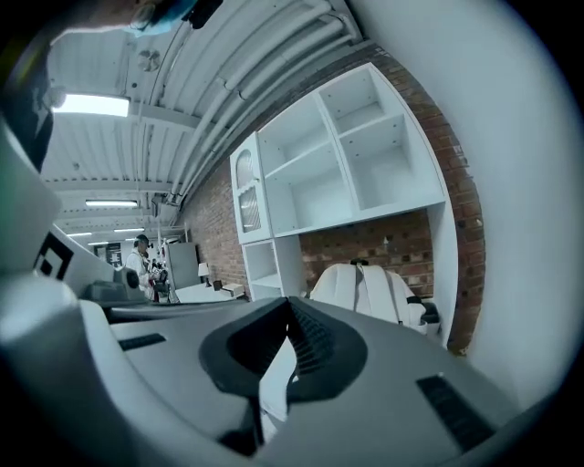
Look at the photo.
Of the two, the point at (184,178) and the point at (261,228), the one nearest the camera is the point at (261,228).
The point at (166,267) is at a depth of 1.89 m.
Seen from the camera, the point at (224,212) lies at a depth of 1.63 m.
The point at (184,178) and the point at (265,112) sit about 1.82 m from each other.
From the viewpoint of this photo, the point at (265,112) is 1.15 m away.
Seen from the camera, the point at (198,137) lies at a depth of 1.21 m.
